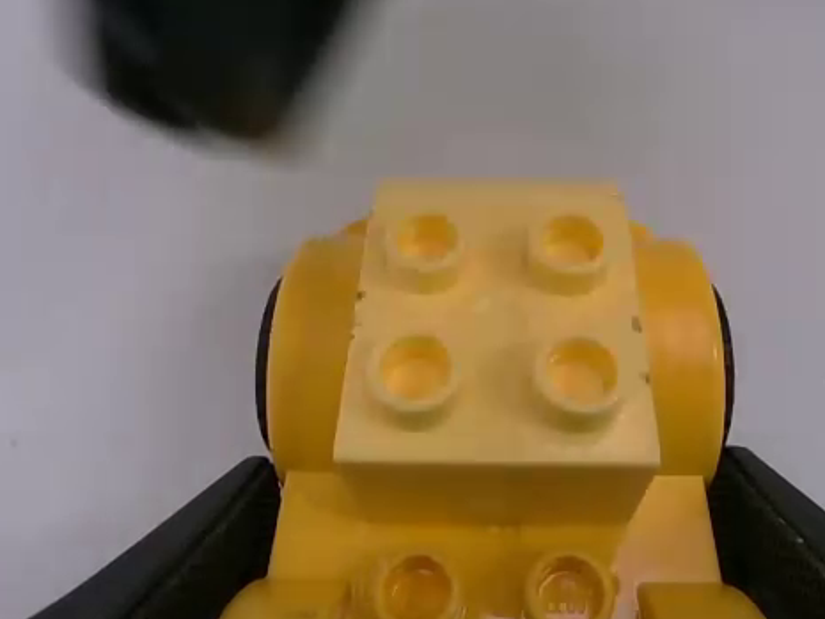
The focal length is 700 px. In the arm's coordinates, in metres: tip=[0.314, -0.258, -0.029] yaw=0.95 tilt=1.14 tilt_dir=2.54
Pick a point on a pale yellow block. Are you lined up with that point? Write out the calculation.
Pale yellow block: pixel (494, 343)
Spot straight below the gripper: (494, 492)
Gap right in the image ≈ 0.001 m
Gap up in the image ≈ 0.003 m
Image right, in the arm's axes = (cos(yaw), sin(yaw)) = (cos(0.95), sin(0.95)) = (0.582, 0.813)
Image up, in the arm's axes = (-sin(yaw), cos(yaw)) = (-0.813, 0.582)
Move = gap right × image right + gap up × image up = 0.001 × (0.582, 0.813) + 0.003 × (-0.813, 0.582) = (-0.002, 0.003) m
Goal = tip + move = (0.314, -0.258) + (-0.002, 0.003) = (0.312, -0.255) m
Distance to move = √((-0.002)² + 0.003²) = 0.004 m
Lined up (within 0.02 m)? 0.004 < 0.02, so yes
